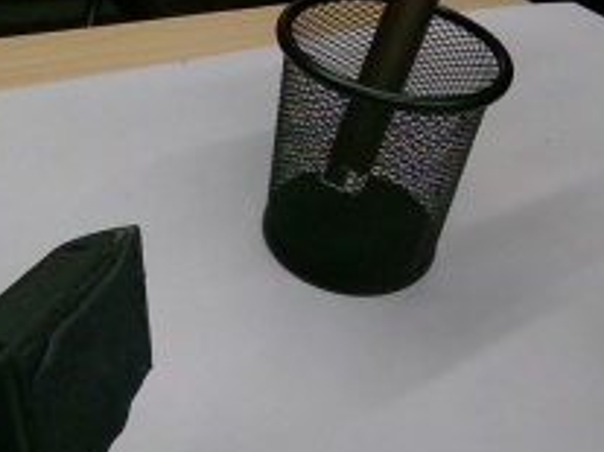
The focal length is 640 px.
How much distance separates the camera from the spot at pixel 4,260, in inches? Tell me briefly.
Relative to the camera, the spot at pixel 4,260 sits at a depth of 10.5in.
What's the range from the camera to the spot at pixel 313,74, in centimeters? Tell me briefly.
The camera sees the spot at pixel 313,74 at a depth of 21.8cm.
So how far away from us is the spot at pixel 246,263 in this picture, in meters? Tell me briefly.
The z-distance from the camera to the spot at pixel 246,263 is 0.282m.
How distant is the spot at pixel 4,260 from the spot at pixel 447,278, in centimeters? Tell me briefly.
The estimated distance from the spot at pixel 4,260 to the spot at pixel 447,278 is 19.1cm.
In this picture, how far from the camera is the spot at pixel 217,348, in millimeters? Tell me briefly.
The depth of the spot at pixel 217,348 is 246mm.
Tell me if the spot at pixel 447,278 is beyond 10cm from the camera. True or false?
True.
